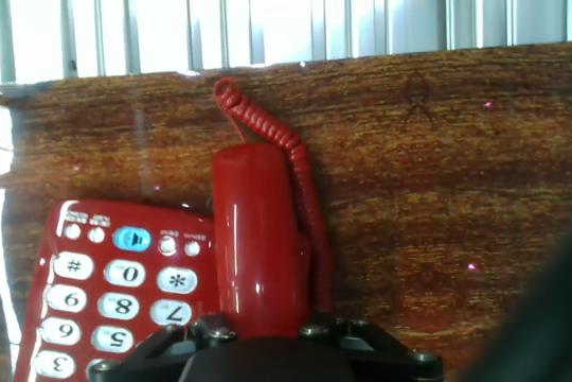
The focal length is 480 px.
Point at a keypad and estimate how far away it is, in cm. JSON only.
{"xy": [118, 304], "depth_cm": 27.7}
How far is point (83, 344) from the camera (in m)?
0.274
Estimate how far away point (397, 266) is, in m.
0.316
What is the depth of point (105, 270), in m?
0.279
